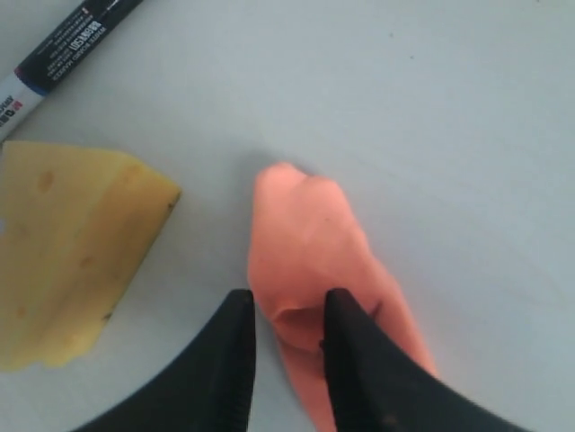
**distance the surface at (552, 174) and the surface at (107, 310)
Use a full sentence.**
The Euclidean distance from the surface at (552, 174) to the surface at (107, 310) measures 150 mm.

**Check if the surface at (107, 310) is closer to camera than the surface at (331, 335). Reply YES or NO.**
NO

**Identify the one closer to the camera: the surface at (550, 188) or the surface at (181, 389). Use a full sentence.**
Of the surface at (550, 188) and the surface at (181, 389), the one in front from the camera's view is the surface at (181, 389).

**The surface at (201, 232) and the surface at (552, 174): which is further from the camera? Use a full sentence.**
Of the surface at (201, 232) and the surface at (552, 174), the camera is farther from the surface at (201, 232).

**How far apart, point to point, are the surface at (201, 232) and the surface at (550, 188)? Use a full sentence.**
Measured point to point, the surface at (201, 232) and the surface at (550, 188) are 112 mm apart.

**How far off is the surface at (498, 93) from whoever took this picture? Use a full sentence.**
The distance between the lens and the surface at (498, 93) is 142 mm.

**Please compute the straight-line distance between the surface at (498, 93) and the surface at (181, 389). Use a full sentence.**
distance from the surface at (498, 93) to the surface at (181, 389) is roughly 127 mm

